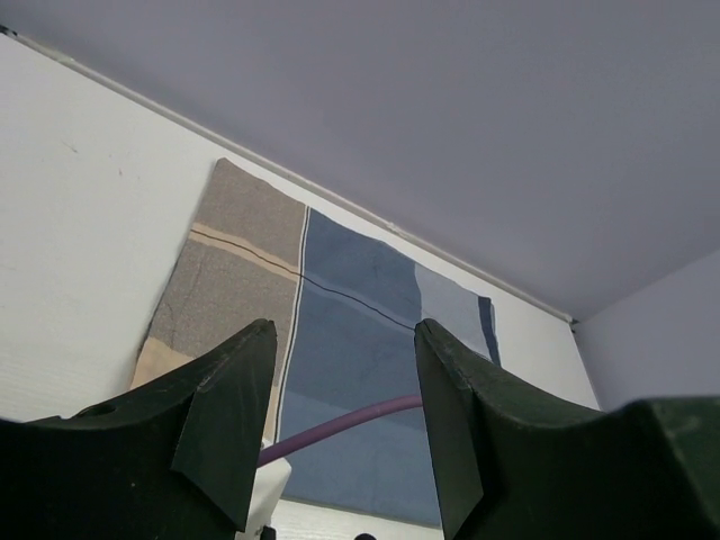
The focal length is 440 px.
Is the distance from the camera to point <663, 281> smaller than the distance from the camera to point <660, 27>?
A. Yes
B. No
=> B.
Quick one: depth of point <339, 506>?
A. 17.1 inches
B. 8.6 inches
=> A.
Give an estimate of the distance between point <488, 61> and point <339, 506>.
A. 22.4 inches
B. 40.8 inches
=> A.
